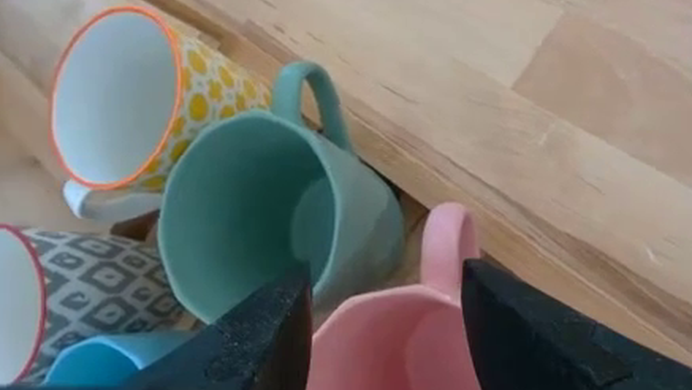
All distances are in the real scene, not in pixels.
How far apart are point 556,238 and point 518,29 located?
0.356 feet

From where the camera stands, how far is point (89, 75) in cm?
25.7

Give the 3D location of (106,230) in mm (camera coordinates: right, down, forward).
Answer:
(-161, 24, 346)

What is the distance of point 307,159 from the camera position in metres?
0.26

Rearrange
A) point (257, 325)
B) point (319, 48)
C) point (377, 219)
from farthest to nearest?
point (319, 48)
point (377, 219)
point (257, 325)

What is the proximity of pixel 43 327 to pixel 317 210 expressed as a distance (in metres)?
0.15

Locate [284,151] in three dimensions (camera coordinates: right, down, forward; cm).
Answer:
(-2.9, -2.1, 24.3)

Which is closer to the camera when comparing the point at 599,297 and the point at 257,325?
the point at 257,325

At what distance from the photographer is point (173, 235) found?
0.23 meters

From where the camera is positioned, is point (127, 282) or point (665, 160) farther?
point (127, 282)

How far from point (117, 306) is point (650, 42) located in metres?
0.30

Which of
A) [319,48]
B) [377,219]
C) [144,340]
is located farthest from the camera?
[319,48]

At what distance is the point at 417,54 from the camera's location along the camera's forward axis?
0.944 ft

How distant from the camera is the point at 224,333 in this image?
7.2 cm

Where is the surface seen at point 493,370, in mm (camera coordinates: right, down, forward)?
(26, 31, 91)

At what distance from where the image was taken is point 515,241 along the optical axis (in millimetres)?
234

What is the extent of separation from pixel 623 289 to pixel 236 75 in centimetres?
20.9

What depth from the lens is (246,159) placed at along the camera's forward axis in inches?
9.43

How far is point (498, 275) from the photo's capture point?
0.10m

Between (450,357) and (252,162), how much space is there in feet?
0.45

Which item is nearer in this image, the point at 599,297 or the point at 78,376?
the point at 599,297

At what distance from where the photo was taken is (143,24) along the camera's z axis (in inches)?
9.16

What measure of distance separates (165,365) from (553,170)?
227 mm
